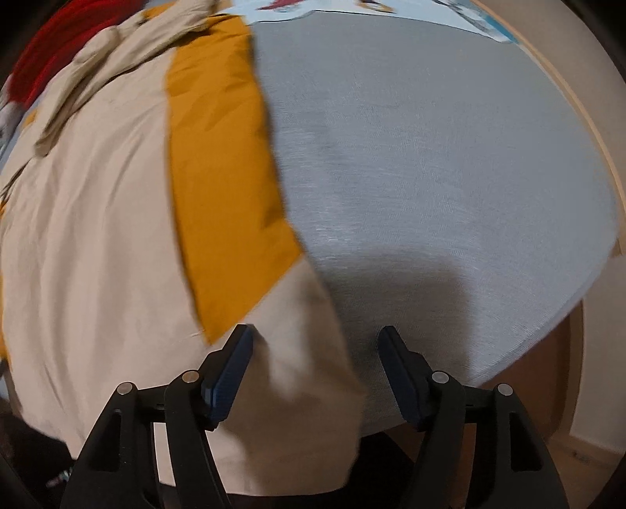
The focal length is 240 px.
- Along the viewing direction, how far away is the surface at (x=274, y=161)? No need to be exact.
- roughly 6 in
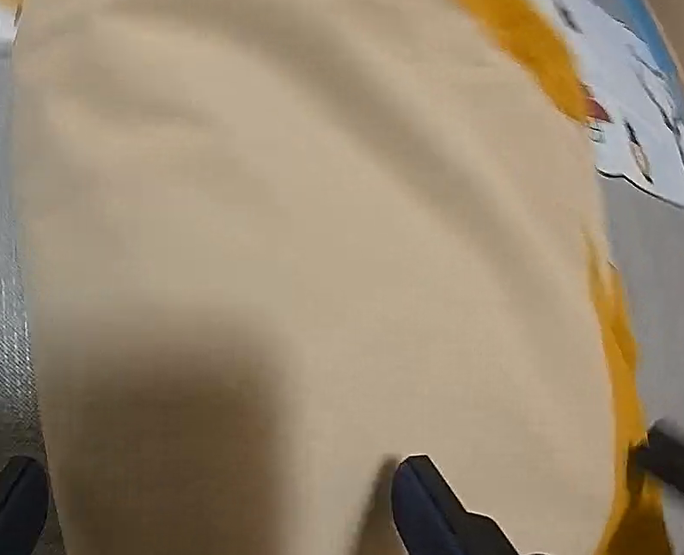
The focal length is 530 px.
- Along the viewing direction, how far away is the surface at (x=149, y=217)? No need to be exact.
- roughly 5 in
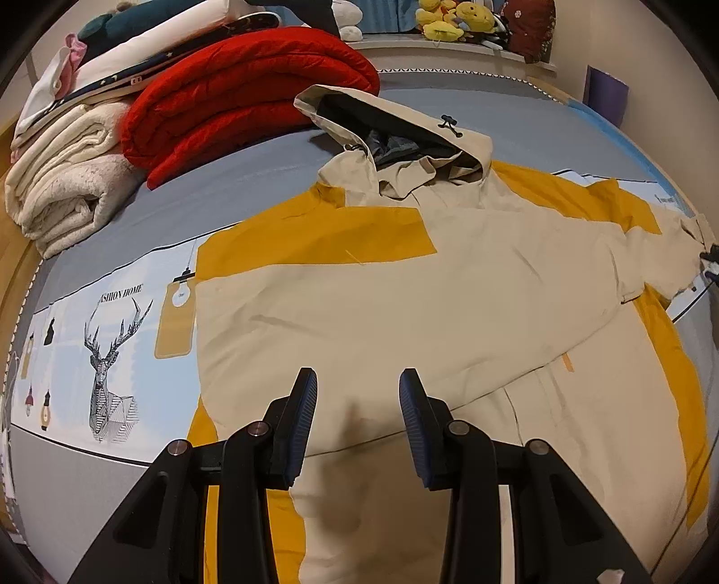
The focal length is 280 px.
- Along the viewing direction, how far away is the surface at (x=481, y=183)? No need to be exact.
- roughly 12 in
